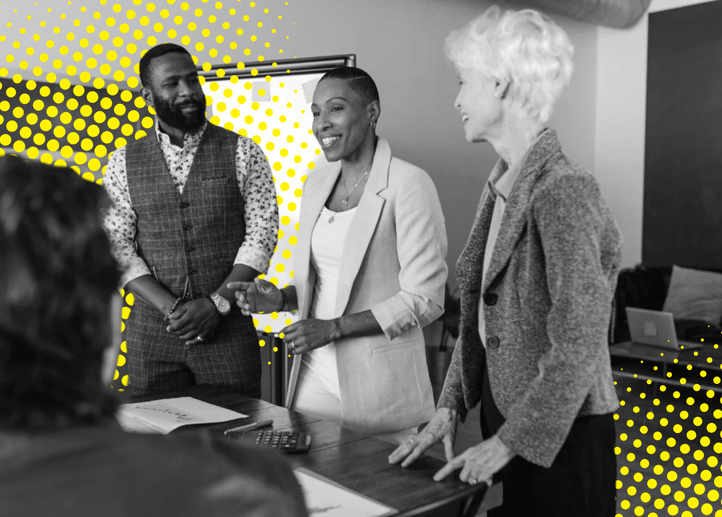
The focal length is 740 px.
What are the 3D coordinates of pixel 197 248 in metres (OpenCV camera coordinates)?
(-0.55, -0.03, 2.46)

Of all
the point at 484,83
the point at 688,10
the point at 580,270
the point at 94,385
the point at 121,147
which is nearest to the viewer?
the point at 94,385

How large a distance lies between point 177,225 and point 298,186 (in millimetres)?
1518

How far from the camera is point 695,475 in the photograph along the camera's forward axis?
3852 mm

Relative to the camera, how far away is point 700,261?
682cm

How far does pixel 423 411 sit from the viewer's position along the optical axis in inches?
85.9

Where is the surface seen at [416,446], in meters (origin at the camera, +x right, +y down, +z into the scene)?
(0.11, 0.38, 1.47)

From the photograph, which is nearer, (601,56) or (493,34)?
(493,34)

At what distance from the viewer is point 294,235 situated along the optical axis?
392 cm

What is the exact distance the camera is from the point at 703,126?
673 cm

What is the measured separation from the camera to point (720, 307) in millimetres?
6051

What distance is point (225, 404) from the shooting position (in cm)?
193

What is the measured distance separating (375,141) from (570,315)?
3.84 feet

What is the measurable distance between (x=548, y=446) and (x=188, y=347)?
1408mm

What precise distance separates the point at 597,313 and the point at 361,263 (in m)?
0.92

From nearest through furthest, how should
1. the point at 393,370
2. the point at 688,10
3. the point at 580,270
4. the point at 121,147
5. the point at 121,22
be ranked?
the point at 580,270 → the point at 393,370 → the point at 121,147 → the point at 121,22 → the point at 688,10

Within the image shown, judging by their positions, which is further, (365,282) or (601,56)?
(601,56)

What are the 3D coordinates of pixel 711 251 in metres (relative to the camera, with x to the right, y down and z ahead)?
(3.20, -0.07, 6.73)

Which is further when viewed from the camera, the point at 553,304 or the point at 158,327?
the point at 158,327

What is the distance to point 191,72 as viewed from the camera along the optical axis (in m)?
2.62

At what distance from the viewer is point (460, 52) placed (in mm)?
1588

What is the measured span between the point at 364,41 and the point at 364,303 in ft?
11.5

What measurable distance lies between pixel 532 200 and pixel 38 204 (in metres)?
0.99
